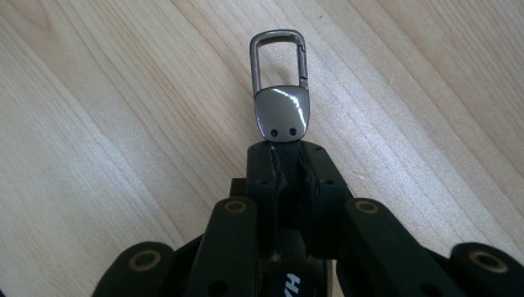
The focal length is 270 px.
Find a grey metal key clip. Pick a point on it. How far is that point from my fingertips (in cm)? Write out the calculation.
Where the fingertips would meet: at (282, 164), depth ≈ 11.2 cm
Grey metal key clip: at (281, 100), depth ≈ 8.4 cm
Forward = object depth - fingertip depth = 8.4 - 11.2 = -2.8 cm
Right of the fingertips ≈ -0.3 cm
Down from the fingertips ≈ -2.1 cm
Total distance = sqrt(forward^2 + right^2 + down^2) = sqrt((-2.8)^2 + (-0.3)^2 + (-2.1)^2) = 3.5 cm
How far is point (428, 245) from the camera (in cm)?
12.5
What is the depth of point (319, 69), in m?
0.126
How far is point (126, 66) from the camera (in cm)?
12.9
